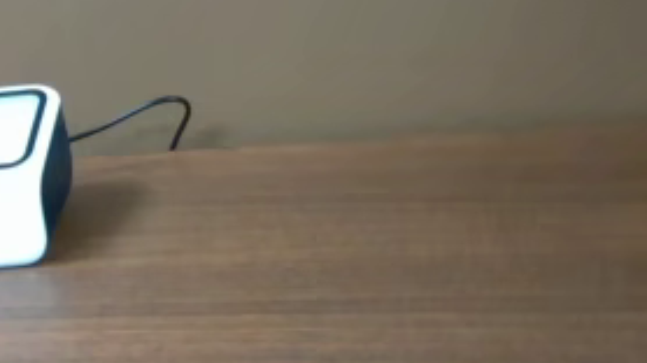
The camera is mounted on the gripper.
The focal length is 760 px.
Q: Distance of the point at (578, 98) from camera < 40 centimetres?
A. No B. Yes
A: A
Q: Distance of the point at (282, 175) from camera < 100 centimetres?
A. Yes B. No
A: A
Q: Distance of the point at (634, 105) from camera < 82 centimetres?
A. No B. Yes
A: B
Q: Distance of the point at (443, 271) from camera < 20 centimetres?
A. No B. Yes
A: A
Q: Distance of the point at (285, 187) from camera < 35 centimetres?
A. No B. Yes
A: A
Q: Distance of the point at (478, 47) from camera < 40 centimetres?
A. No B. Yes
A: A
